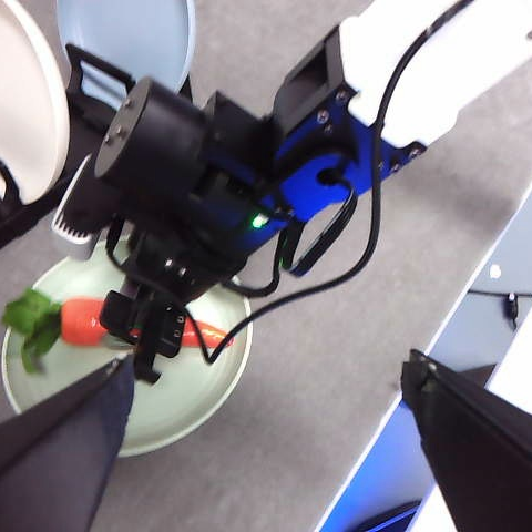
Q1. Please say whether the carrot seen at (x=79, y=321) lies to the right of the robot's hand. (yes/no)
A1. no

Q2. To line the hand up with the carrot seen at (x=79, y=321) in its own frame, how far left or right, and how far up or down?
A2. 157 mm to the left / 116 mm down

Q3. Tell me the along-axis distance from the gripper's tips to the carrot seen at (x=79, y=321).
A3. about 257 mm

